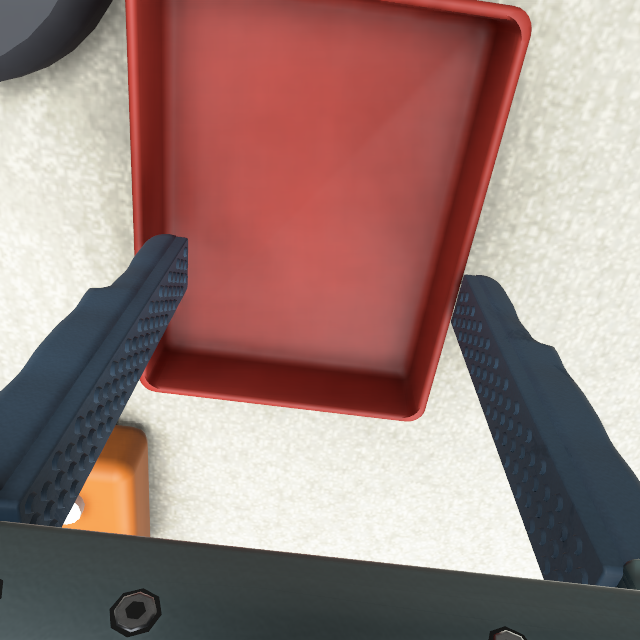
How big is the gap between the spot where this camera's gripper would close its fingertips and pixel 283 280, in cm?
3.5

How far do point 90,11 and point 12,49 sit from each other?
0.023 m

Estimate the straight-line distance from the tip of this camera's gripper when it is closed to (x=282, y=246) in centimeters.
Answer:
3.2

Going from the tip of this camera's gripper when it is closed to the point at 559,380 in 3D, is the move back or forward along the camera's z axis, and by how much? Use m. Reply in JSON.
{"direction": "back", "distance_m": 0.049}

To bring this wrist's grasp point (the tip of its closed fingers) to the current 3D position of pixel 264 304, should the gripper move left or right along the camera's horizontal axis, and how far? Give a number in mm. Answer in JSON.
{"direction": "left", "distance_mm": 21}

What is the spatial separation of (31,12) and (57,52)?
0.013m

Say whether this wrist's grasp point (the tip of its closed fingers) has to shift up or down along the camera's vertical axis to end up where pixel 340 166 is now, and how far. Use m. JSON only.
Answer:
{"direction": "up", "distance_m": 0.037}

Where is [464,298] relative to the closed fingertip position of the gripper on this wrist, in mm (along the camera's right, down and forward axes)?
(40, 6, -9)

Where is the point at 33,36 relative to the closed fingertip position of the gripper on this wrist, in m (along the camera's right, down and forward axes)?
(-0.077, -0.063, -0.021)

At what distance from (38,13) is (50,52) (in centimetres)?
1.1

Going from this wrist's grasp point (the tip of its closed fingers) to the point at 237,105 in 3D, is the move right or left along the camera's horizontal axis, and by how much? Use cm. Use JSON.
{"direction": "left", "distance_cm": 2.6}

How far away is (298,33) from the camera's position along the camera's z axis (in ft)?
0.527

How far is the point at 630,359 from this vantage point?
0.216 metres

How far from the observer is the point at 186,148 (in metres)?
0.177

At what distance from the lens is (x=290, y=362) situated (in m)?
0.215

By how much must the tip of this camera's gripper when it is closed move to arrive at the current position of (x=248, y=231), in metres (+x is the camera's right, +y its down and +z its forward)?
(-0.026, -0.018, 0.023)

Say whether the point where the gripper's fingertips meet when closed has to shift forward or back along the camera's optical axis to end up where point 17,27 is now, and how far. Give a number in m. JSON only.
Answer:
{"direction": "back", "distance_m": 0.022}

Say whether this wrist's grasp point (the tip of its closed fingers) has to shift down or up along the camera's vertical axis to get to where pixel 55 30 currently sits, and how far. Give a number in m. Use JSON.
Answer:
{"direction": "up", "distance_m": 0.065}

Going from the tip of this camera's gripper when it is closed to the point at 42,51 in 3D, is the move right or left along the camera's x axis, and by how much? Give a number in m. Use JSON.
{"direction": "left", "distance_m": 0.077}

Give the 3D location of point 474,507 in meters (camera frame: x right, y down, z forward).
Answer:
(0.071, 0.086, 0.257)
